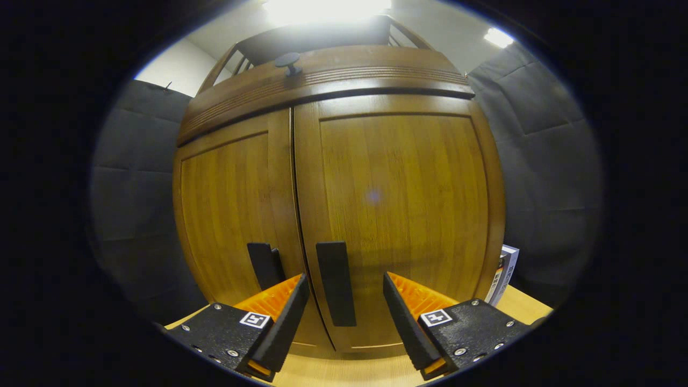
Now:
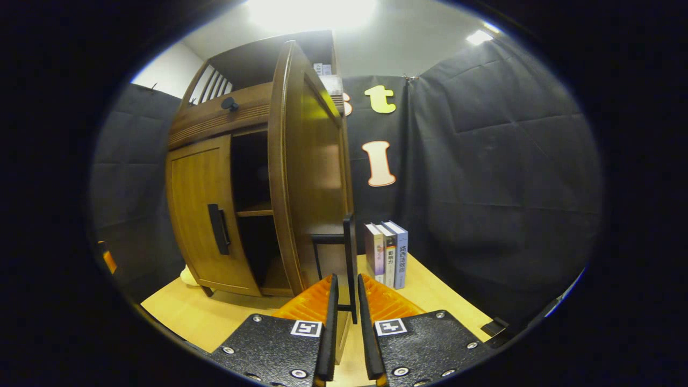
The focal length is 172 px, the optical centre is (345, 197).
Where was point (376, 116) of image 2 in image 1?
hidden
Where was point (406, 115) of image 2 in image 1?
hidden
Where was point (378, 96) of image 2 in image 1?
hidden
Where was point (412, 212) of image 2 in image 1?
hidden
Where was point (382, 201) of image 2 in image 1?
hidden
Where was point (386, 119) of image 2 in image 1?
hidden
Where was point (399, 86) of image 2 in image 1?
hidden
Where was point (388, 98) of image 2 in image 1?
hidden
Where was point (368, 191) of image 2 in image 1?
hidden
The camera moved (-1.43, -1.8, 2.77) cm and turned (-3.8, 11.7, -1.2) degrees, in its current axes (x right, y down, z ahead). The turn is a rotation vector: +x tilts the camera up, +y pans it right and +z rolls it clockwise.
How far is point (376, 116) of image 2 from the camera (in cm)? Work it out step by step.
Same point in image 1: hidden, so can't triangulate
Depth ≈ 109.6 cm
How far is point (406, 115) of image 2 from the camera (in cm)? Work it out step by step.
Same point in image 1: hidden, so can't triangulate
Depth ≈ 107.8 cm
